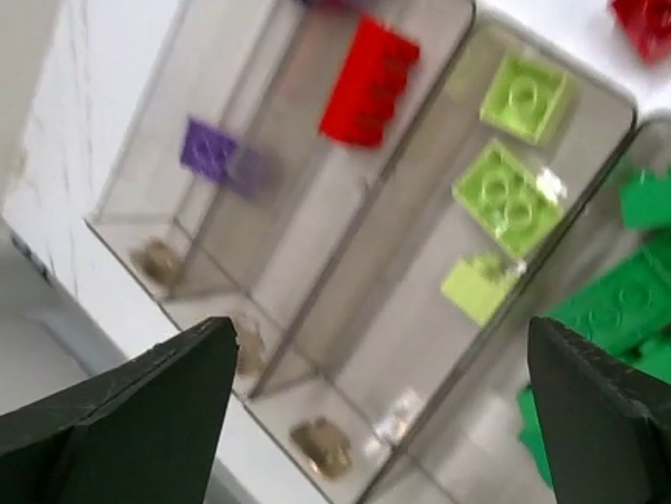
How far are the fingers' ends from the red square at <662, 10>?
That's about 7.5in.
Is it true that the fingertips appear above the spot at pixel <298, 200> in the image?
No.
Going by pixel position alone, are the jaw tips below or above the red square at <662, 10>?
The jaw tips appear below the red square at <662, 10> in the photo.
